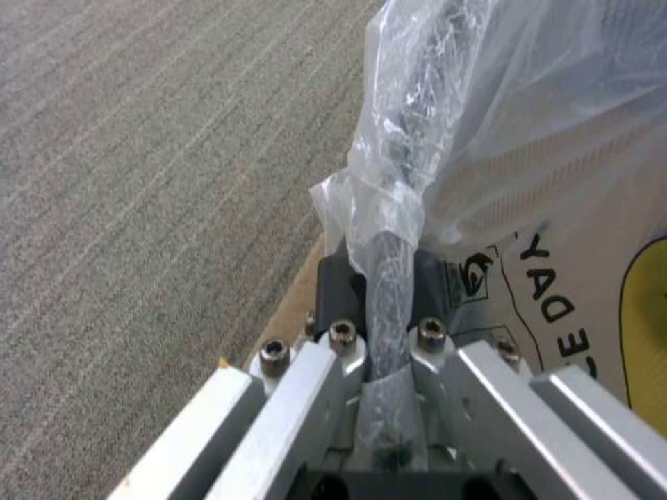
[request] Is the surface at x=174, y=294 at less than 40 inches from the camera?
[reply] Yes
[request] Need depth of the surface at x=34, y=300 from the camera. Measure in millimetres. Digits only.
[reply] 443
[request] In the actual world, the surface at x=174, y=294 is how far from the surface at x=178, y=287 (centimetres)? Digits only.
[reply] 0.9
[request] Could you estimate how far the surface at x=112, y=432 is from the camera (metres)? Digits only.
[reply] 0.382
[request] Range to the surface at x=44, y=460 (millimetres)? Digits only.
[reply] 367
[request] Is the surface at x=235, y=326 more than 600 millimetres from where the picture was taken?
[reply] No
